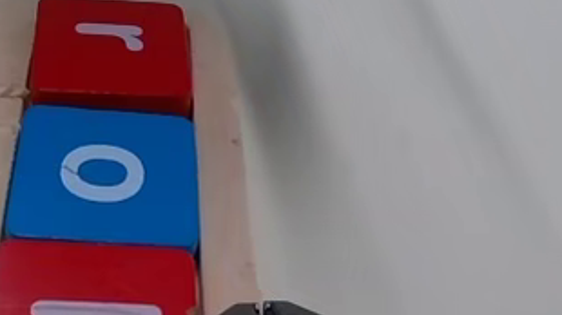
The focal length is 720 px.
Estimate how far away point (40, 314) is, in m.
0.10
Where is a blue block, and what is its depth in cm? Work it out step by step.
Location: (98, 174)
Edge pixels: (14, 169), (197, 184)
Size in pixels = sqrt((197 - 14)^2 + (184 - 169)^2) = 184 px
Actual size: about 3.1 cm
Depth = focal length * actual size / size in pixels = 720 * 3.1 / 184 = 12.1 cm
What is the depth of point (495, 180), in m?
0.17
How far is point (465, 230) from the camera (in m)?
0.15
